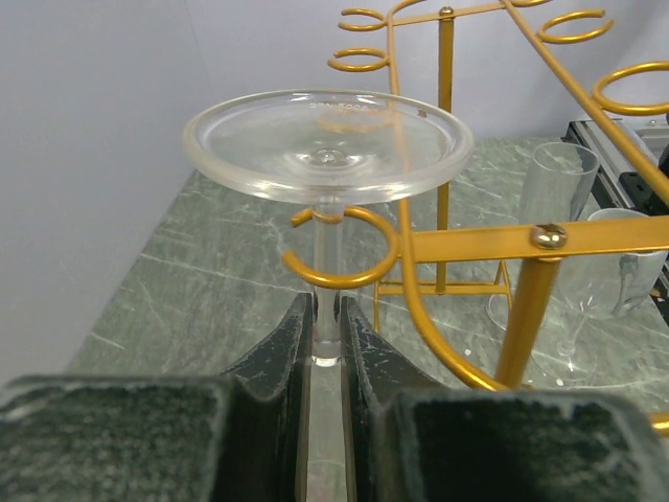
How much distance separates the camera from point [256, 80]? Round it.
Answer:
~0.81 metres
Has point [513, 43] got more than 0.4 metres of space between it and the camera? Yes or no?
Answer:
yes
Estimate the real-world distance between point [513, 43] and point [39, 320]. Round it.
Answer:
~0.82 metres
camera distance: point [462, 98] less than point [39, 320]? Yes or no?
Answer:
no
